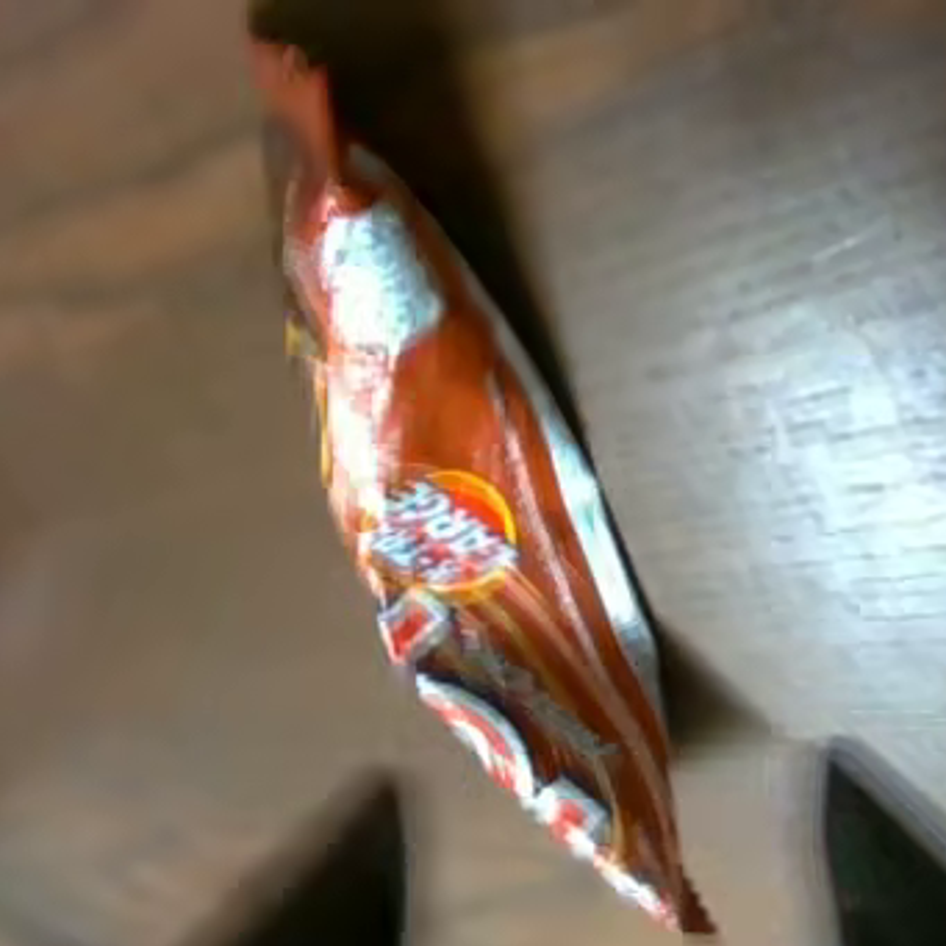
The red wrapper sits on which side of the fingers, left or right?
left
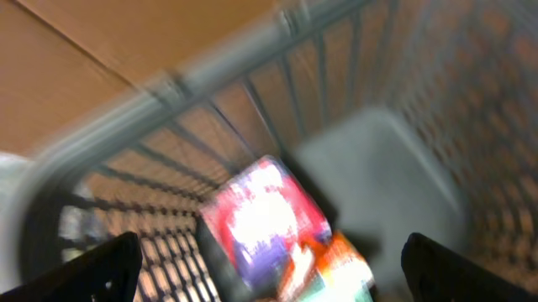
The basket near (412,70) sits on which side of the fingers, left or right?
right
